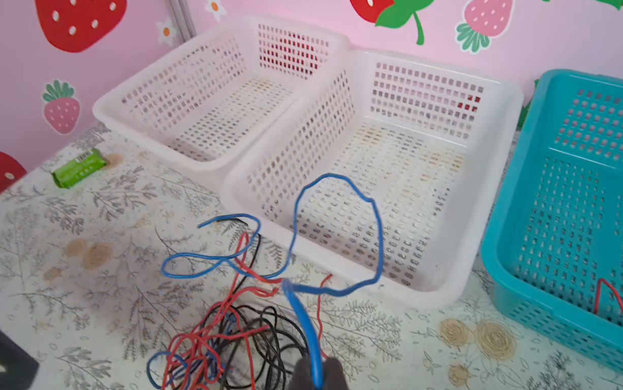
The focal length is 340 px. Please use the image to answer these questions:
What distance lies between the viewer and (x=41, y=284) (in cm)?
44.9

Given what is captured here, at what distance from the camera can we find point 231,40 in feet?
2.168

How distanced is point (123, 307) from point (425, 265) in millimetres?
362

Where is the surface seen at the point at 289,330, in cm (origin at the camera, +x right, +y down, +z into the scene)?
(-2.4, 13.8, 38.0)

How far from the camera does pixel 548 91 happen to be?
44.7 centimetres

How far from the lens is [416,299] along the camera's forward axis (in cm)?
27.9

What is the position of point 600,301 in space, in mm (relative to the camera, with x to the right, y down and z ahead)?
(311, 107, 363)

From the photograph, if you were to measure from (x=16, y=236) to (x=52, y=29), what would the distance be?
1.129 feet

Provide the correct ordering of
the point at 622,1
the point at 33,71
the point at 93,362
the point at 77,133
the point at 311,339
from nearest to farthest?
the point at 311,339
the point at 93,362
the point at 622,1
the point at 33,71
the point at 77,133

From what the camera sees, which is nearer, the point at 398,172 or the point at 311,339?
the point at 311,339

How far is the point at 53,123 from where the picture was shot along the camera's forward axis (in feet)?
2.153

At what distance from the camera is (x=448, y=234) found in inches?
16.11

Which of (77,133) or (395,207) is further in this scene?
(77,133)

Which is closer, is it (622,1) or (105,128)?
(622,1)

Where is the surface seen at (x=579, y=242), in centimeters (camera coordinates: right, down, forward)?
(32.6, 5.4, 40.8)

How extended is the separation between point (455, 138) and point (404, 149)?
3.05 inches

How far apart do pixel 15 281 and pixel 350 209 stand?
445mm

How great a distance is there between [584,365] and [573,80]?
1.097ft

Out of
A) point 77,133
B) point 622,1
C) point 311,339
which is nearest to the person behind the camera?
point 311,339

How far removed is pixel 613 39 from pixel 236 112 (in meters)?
0.575

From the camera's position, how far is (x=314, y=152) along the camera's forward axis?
500 mm

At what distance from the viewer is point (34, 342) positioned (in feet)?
1.317

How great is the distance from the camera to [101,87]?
28.00 inches
